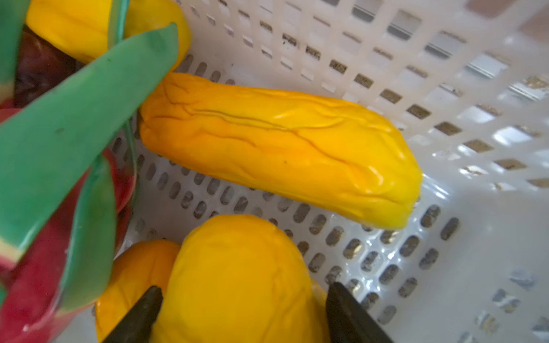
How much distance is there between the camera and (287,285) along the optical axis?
80 millimetres

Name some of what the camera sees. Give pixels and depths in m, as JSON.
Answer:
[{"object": "yellow toy fruit", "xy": [235, 322], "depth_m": 0.072}, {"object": "long yellow fruit", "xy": [281, 148], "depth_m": 0.091}]

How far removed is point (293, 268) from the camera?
0.085 metres

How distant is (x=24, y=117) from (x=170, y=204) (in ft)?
0.290

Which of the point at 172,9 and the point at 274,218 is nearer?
the point at 172,9

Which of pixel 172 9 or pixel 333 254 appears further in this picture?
pixel 333 254

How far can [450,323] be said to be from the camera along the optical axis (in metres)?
0.118

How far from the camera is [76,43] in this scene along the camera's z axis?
0.095 meters

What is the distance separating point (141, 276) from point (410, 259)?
0.407ft

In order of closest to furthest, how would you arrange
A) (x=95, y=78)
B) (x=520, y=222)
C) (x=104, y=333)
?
(x=95, y=78) → (x=104, y=333) → (x=520, y=222)

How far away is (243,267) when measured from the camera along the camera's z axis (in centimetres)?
7.8

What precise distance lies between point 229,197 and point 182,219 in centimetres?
3.2

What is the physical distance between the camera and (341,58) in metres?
0.093

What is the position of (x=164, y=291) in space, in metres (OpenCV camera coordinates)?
(-0.046, 0.046, 0.098)

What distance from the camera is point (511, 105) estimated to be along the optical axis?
7.6cm

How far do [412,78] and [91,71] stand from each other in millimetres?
103

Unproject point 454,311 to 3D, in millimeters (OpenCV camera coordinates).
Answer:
(76, 56, 118)

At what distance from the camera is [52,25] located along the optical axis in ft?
0.300
